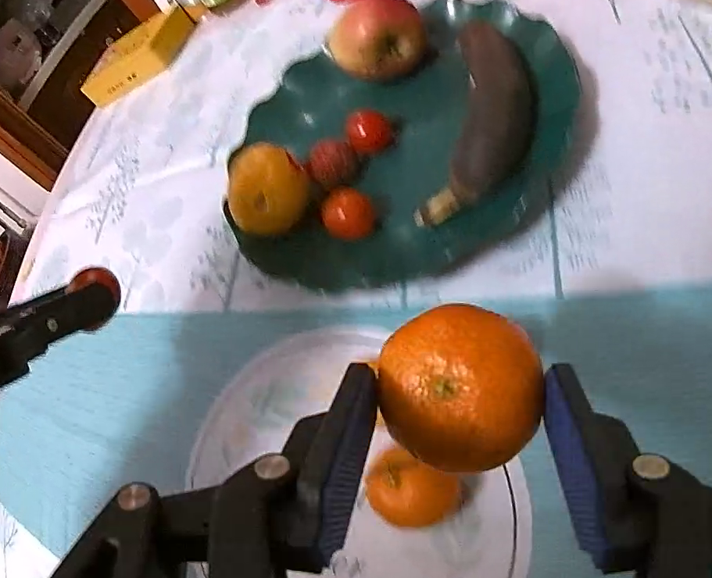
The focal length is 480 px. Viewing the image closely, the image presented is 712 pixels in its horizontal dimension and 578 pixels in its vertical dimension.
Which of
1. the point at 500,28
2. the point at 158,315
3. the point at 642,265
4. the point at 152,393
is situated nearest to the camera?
the point at 642,265

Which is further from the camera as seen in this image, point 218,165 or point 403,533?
point 218,165

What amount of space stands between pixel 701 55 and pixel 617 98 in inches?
2.89

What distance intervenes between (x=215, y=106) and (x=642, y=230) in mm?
404

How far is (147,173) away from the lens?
453mm

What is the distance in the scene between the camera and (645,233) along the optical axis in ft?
0.66

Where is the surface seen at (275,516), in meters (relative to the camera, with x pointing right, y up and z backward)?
(-0.016, -0.039, -0.076)

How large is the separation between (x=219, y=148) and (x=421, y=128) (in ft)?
0.66

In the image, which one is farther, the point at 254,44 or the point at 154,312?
the point at 254,44

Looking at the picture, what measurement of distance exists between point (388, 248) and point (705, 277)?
167mm

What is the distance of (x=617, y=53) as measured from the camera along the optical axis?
25.0cm

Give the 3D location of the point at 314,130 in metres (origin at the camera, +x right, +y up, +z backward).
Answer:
(-0.034, 0.115, -0.340)

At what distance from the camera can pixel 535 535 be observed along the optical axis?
176 mm

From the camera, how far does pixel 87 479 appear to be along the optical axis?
327 millimetres

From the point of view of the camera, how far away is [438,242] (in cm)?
24.6

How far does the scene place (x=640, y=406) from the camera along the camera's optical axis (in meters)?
0.17

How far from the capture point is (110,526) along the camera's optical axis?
6.9cm
